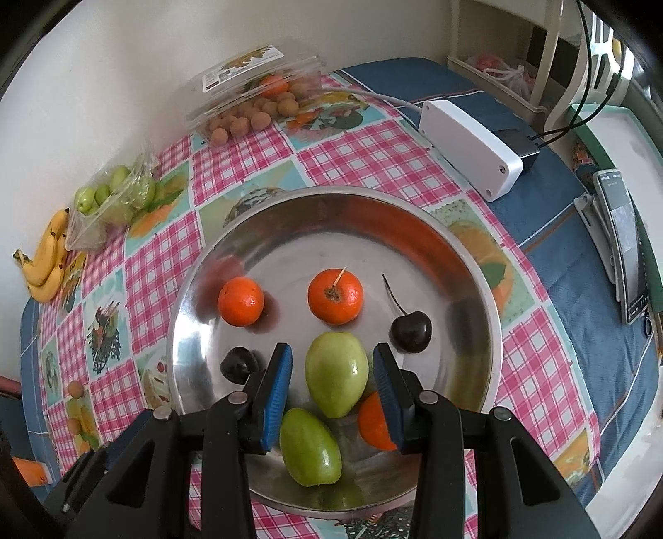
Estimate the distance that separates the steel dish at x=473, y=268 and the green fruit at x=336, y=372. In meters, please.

Approx. 0.109 m.

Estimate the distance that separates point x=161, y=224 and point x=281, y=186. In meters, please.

Approx. 0.154 m.

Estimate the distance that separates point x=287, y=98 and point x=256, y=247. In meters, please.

Approx. 0.211 m.

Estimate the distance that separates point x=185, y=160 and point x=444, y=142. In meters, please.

Approx. 0.336 m.

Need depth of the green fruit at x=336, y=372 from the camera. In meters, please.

Approx. 0.139 m.

